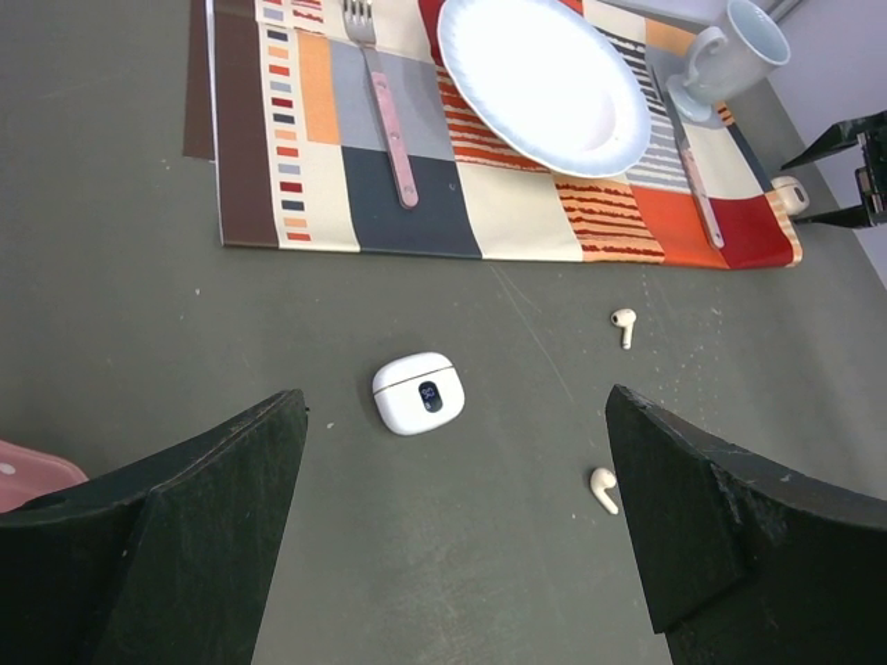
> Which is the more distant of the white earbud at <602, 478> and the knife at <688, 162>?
knife
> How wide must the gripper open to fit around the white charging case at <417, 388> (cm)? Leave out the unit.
5
